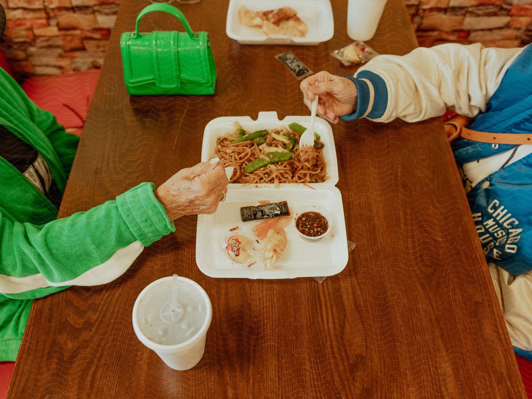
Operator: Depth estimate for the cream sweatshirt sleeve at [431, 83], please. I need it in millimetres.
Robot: 797
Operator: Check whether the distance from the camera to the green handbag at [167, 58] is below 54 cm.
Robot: No
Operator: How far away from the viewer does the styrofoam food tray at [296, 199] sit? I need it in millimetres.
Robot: 741
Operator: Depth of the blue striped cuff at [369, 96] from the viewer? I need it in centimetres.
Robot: 77.5
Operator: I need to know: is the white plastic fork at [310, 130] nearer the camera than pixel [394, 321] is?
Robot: No
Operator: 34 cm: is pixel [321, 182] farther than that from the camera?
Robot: Yes
